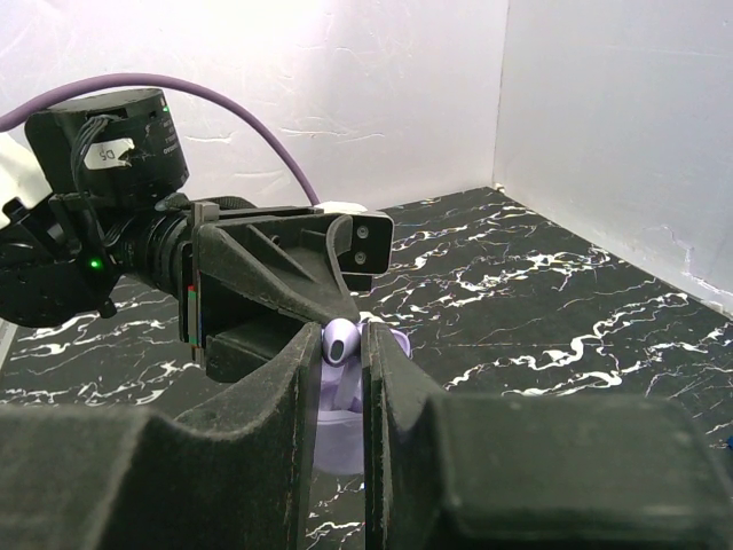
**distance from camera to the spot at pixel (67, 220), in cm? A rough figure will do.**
25 cm

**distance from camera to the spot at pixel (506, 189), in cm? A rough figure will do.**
80 cm

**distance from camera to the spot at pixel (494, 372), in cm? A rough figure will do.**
42 cm

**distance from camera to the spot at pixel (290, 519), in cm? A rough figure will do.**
7 cm

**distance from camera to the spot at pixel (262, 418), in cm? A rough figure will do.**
7 cm

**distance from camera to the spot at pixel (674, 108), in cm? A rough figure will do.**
51 cm

